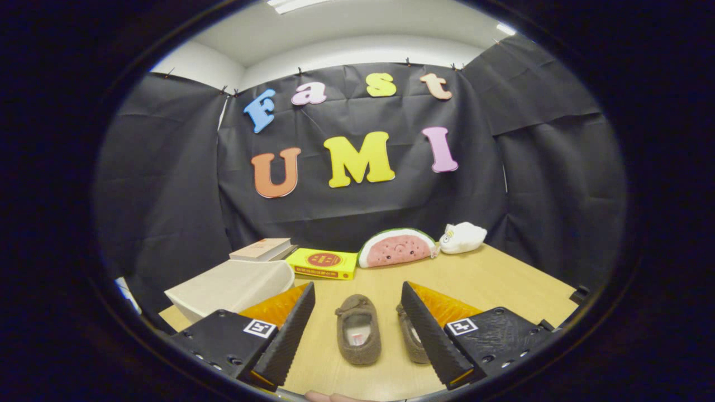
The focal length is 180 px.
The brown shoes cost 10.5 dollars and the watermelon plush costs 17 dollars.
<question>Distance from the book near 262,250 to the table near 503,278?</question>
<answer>Best guess: 868 mm.</answer>
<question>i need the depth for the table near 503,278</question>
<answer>The camera is 358 mm from the table near 503,278.</answer>
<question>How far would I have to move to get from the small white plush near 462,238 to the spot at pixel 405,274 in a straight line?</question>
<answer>It comes to 264 mm.</answer>
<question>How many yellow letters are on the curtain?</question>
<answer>There are two yellow letters on the curtain.</answer>
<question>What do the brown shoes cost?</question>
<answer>10.5 dollars.</answer>
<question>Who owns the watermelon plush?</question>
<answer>Can't tell from the photo.</answer>
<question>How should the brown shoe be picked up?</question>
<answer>Grip its sides gently.</answer>
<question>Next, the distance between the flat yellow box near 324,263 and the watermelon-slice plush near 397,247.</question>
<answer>Estimated: 270 mm.</answer>
